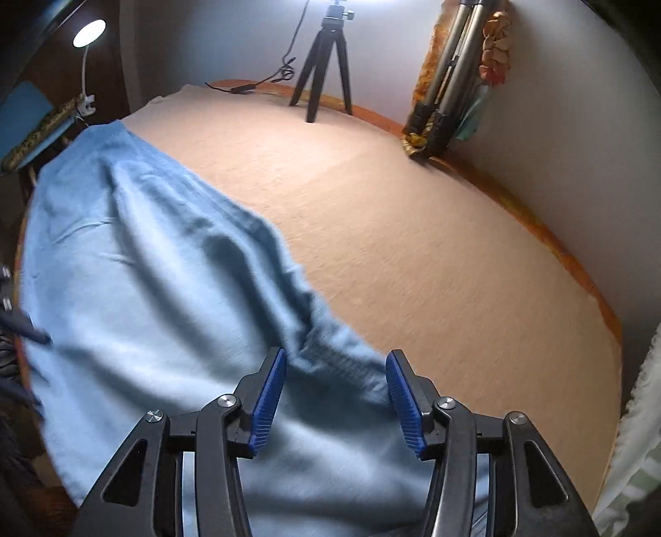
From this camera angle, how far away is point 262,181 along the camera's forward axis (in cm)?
23.9

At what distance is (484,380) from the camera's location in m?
0.16

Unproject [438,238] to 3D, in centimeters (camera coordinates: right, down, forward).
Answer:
(10.6, -4.6, 23.0)

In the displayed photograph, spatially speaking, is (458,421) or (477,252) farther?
(477,252)

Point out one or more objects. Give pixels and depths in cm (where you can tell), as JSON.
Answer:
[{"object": "small black tripod", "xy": [322, 70], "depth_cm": 28.3}, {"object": "lamp", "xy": [89, 32]}, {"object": "blue chair", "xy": [24, 123]}, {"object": "pants", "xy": [136, 264], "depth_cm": 16.2}, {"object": "folded larger tripod", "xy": [450, 83], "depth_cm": 22.9}]

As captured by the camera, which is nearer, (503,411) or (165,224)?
(503,411)

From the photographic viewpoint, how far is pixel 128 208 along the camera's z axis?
0.19 meters

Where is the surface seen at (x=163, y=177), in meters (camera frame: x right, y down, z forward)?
(-0.188, -0.122, 0.223)

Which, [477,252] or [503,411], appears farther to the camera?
[477,252]

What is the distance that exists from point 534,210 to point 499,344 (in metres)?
0.30

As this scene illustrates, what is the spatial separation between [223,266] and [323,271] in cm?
7.4

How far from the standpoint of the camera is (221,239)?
0.539ft

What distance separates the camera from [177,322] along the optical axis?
14.1 centimetres

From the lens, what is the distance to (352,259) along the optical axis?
20.3cm

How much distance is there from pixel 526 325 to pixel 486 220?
139mm

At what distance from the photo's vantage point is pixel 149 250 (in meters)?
0.17

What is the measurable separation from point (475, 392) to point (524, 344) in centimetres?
8.2

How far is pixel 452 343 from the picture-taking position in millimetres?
176
